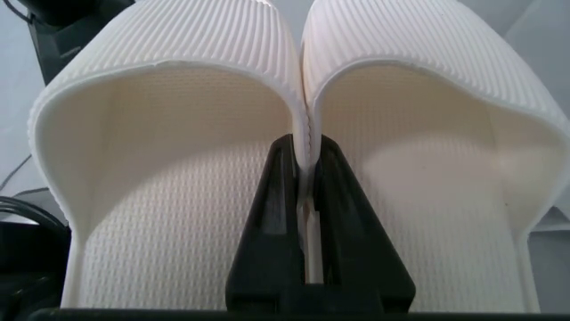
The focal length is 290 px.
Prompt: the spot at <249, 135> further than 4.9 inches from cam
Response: yes

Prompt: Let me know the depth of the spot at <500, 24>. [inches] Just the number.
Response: 20.6

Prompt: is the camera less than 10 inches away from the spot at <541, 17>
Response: no

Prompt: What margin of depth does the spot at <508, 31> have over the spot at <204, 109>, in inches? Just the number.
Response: 13.3

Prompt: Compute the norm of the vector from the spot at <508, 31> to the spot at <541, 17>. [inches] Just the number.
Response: 2.0

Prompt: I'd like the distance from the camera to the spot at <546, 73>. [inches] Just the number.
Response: 18.8

